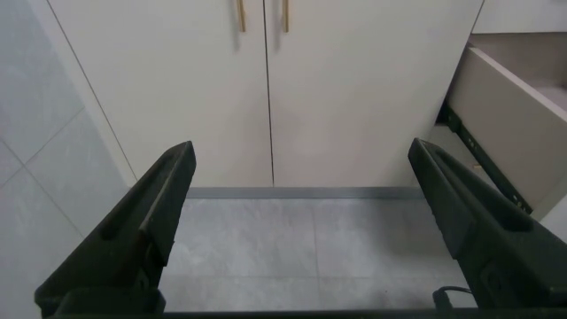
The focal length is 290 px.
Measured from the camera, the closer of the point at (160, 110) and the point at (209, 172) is the point at (160, 110).
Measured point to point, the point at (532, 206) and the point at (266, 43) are 56 centimetres apart.
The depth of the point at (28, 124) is 56 centimetres.
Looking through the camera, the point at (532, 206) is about 47 centimetres away.
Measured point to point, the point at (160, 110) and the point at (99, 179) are 26 centimetres apart.
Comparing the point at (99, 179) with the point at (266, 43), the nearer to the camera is the point at (266, 43).
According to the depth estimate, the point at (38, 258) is 58 centimetres from the camera.
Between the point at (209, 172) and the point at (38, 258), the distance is 43 centimetres.
